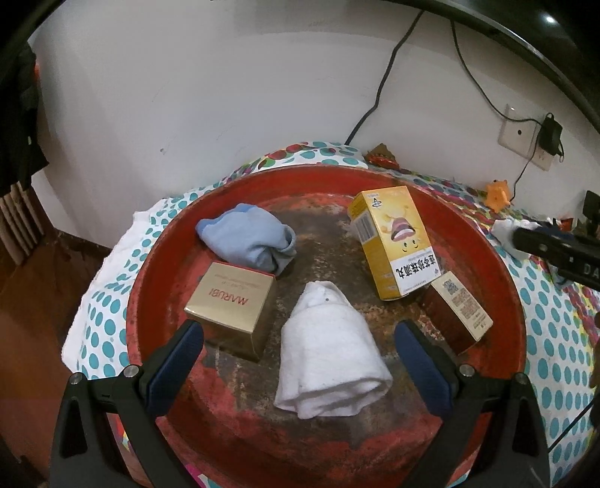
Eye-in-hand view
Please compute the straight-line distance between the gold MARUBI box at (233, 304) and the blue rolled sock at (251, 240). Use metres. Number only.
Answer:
0.055
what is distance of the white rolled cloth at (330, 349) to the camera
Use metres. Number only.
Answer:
0.102
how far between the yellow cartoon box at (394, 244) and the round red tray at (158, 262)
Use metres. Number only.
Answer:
0.185
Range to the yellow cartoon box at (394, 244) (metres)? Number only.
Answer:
0.162
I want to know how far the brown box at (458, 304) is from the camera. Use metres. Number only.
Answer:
0.142
